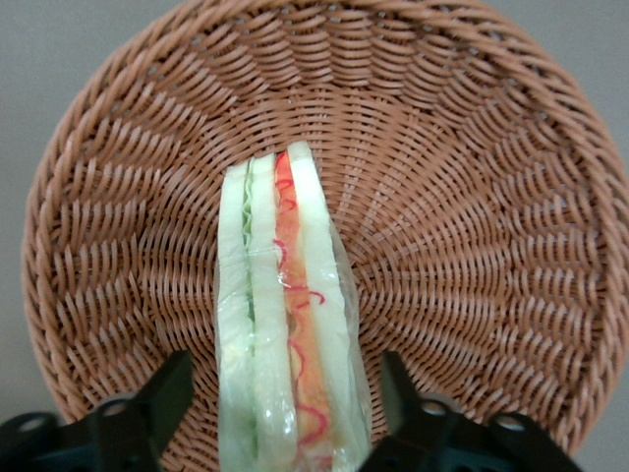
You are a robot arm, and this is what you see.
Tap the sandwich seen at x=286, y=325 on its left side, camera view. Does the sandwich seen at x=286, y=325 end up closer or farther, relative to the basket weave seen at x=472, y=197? Closer.
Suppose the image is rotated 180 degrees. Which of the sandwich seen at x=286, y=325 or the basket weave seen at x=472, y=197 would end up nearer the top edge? The sandwich.
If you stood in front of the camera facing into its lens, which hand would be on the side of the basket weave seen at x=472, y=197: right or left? Left.
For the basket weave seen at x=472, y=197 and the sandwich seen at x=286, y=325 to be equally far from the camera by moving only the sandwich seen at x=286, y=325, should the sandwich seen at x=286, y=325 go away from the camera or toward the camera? Away from the camera.
